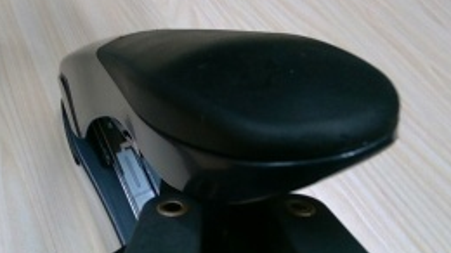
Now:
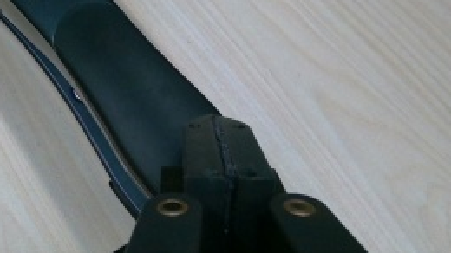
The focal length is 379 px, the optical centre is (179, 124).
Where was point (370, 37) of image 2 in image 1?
[415, 236]
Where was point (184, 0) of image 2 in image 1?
hidden
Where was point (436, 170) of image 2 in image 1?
out of view
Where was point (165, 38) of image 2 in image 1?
hidden
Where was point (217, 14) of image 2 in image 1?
hidden
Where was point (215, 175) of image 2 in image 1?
on the gripper
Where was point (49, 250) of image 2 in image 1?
out of view
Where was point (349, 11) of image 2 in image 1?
[396, 207]
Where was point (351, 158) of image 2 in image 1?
out of view
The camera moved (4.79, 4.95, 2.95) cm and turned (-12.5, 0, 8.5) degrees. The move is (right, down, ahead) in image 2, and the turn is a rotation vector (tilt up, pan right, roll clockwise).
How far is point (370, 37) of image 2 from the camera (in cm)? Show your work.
Match in image 1: (415, 236)
Lens distortion: small
With the camera's turn undone = (415, 236) rotated by (12.5, 0, -8.5) degrees = (416, 116)
Disparity in y = 116 - 37 = 79 px
Pixels from centre = 116 - 124 = -8 px
Depth = (focal length * move down - pixels from centre * move ahead) / disparity = (379 * 4.95 - (-8) * 2.95) / 79 = (1876.05 - (-23.6)) / 79 = 1899.65 / 79 = 24.0 cm
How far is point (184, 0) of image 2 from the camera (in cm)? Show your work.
Match in image 1: hidden, so can't triangulate
Depth by eye ≈ 23.9 cm
